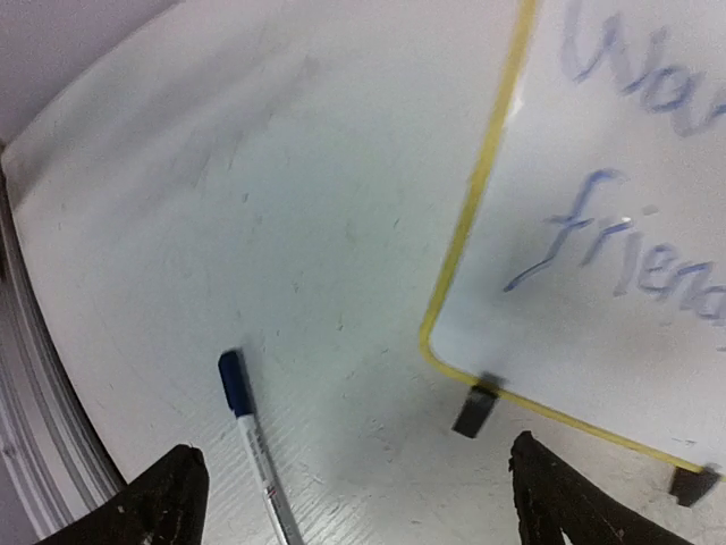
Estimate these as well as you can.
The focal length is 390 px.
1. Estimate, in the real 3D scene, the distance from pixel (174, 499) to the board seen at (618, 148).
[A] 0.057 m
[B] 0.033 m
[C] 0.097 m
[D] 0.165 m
[D]
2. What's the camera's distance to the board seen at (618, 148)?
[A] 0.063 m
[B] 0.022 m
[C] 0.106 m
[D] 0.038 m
[C]
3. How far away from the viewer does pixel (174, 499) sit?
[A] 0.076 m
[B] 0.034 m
[A]
